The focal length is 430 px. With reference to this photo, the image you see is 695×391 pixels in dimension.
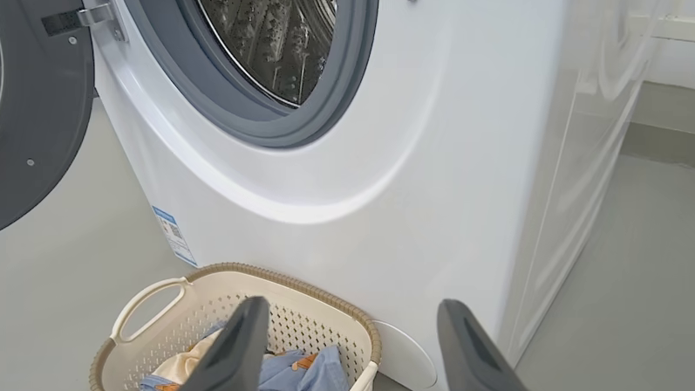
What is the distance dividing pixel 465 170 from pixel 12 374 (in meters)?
0.68

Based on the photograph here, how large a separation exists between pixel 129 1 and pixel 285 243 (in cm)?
30.0

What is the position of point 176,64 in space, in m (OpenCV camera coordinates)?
(-0.181, -0.139, 0.473)

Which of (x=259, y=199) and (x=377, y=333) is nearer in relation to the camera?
(x=377, y=333)

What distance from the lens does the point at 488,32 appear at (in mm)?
247

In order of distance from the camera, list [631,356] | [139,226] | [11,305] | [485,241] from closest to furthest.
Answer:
1. [485,241]
2. [631,356]
3. [11,305]
4. [139,226]

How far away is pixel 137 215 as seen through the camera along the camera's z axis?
89.4 cm

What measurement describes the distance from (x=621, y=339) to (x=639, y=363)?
0.04 m

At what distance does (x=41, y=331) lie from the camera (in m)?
0.64

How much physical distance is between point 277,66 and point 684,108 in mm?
877

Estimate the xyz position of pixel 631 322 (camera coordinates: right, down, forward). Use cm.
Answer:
(38.4, 17.1, 57.6)

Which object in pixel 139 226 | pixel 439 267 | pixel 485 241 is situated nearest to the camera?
pixel 485 241

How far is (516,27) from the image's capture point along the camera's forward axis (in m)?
0.24

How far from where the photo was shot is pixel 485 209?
305 millimetres

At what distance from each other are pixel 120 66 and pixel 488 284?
48.0 cm

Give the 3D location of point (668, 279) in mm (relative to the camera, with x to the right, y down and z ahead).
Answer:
(474, 124, 635)

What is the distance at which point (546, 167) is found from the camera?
287 mm

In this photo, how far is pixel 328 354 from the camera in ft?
1.55

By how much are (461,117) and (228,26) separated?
1.158ft

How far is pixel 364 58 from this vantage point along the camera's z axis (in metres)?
0.33

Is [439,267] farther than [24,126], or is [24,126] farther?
[24,126]

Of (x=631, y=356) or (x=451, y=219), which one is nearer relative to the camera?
(x=451, y=219)

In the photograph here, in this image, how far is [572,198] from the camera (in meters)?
0.42
